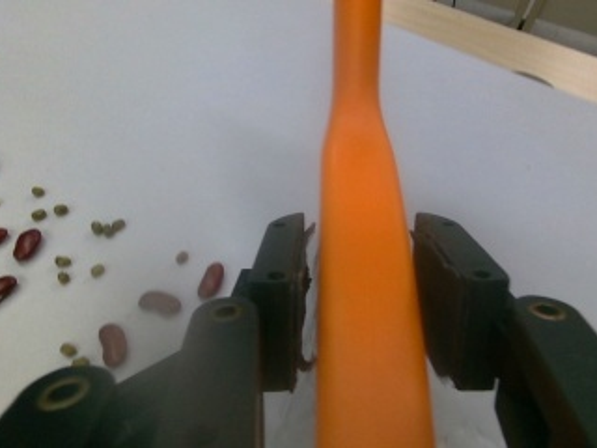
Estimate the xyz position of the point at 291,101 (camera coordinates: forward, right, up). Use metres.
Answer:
(0.236, -0.003, 0.071)

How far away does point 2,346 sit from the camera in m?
0.150

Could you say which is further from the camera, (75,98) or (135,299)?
(75,98)

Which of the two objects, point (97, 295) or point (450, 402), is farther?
point (97, 295)

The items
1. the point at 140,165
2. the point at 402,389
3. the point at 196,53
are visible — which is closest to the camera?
the point at 402,389

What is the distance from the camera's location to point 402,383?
6.9 cm

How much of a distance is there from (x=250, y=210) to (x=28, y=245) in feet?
0.299

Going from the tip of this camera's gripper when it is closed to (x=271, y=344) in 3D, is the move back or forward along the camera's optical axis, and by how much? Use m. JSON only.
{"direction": "back", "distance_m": 0.036}

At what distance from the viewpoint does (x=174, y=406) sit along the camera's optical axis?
0.048 m

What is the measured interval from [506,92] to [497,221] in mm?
107

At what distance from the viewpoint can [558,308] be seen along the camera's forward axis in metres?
0.064

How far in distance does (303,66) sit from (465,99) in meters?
0.103

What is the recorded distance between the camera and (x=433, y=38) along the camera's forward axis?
31.7 cm

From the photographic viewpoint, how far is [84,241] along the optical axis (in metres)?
0.177

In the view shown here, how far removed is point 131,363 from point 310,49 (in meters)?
0.215

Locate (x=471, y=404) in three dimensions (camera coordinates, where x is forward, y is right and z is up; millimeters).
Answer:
(139, 61, -64)

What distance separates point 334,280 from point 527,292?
12.5 cm

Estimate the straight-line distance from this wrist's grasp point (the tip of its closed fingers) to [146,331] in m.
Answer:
0.090

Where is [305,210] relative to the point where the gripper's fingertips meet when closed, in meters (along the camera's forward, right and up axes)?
(0.078, -0.013, 0.013)

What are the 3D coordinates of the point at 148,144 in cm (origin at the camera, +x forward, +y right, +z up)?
(21.2, -7.6, 4.1)

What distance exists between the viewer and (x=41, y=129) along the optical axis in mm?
217

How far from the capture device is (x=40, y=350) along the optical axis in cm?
14.9

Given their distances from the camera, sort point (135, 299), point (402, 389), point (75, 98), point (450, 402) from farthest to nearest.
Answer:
point (75, 98) → point (135, 299) → point (450, 402) → point (402, 389)

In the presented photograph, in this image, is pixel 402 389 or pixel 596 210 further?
pixel 596 210

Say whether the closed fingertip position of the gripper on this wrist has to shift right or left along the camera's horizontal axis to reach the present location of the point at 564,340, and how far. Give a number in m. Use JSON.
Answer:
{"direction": "right", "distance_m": 0.023}

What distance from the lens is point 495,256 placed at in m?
0.176
